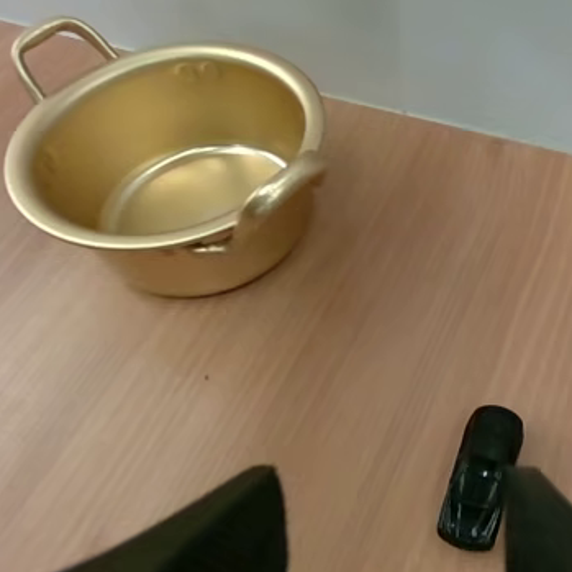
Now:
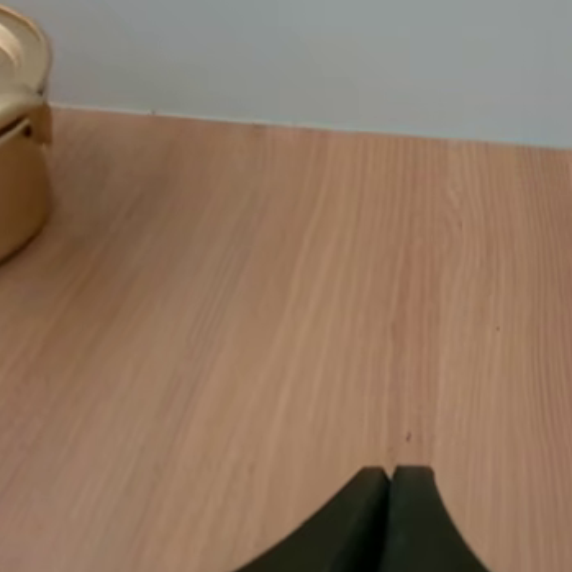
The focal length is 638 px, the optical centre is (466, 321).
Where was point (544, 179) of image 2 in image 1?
out of view
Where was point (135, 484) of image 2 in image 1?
[352, 522]
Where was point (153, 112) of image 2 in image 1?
[404, 112]
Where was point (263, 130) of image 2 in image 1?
[502, 146]
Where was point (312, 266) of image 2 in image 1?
[528, 323]
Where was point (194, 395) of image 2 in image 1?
[407, 445]
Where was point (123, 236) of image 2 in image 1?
[366, 257]
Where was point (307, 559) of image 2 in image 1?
on the gripper
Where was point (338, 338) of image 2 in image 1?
[540, 412]
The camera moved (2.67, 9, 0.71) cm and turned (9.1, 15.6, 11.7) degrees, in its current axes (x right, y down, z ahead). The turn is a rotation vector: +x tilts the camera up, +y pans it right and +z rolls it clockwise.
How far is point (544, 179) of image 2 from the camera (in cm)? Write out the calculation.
Match in image 1: out of view, so can't triangulate
Estimated depth ~ 42.4 cm
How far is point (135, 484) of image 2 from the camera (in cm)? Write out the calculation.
Match in image 1: (352, 522)
Lens distortion: small
Corrected for the turn = (352, 522) rotated by (-9.1, -15.6, -11.7) degrees = (207, 706)
Shift in y = 706 - 484 = 222 px
Pixels from centre = 706 - 321 = 385 px
Depth = (focal length * move down - pixels from centre * move ahead) / shift = (638 * 9 - 385 * 0.71) / 222 = (5742 - 273.35) / 222 = 5468.65 / 222 = 24.6 cm
